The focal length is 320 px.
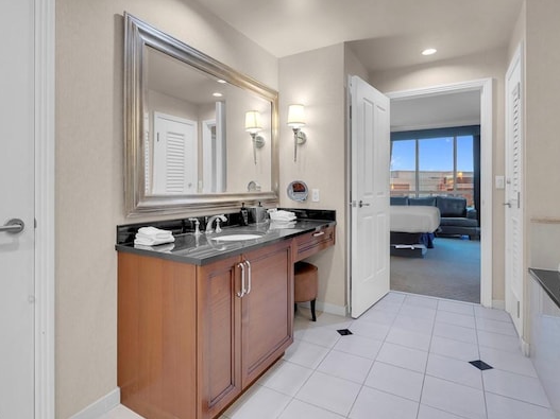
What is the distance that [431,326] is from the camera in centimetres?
266

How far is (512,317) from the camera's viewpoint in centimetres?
272

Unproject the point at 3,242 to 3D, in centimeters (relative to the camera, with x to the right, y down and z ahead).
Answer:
(-114, 13, 129)

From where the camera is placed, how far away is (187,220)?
214 cm

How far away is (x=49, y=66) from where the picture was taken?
4.51 feet

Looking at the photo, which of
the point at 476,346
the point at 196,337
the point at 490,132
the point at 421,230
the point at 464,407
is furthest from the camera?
the point at 421,230

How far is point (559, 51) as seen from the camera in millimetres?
2046

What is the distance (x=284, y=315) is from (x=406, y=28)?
2447 millimetres

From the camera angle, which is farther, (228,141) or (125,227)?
(228,141)

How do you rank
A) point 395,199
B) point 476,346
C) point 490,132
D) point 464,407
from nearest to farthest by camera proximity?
point 464,407
point 476,346
point 490,132
point 395,199

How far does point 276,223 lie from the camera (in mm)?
2705

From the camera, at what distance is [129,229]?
1730 mm

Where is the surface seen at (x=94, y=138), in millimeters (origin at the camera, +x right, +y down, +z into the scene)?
(-933, -358, 1562)

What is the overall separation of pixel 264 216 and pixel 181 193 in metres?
0.86

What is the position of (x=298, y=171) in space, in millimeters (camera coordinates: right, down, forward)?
(171, -370, 3037)

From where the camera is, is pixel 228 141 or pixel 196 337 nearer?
pixel 196 337

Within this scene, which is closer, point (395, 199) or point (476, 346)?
point (476, 346)

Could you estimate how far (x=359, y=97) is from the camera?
276 cm

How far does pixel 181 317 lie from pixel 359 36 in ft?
8.55

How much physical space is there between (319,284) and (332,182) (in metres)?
0.97

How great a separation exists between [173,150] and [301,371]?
5.36ft

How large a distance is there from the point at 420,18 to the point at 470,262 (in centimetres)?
382

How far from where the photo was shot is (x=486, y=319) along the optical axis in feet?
9.16
